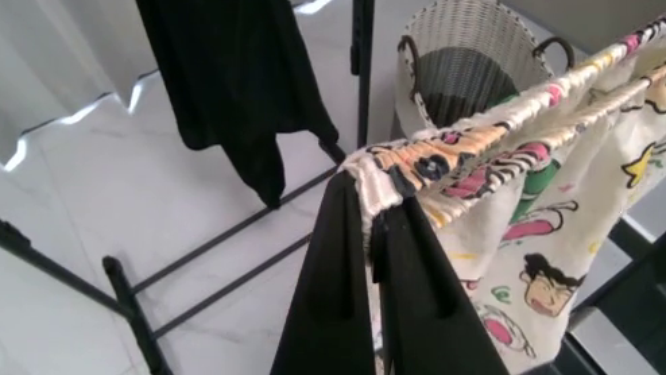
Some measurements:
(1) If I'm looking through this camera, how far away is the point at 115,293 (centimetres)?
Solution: 111.1 cm
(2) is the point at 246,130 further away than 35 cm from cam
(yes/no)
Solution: yes
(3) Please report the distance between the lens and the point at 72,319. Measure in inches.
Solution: 43.5 in
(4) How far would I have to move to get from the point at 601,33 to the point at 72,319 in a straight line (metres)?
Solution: 1.862 m
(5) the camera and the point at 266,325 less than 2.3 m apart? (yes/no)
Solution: yes
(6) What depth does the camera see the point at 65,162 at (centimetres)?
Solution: 135.4 cm
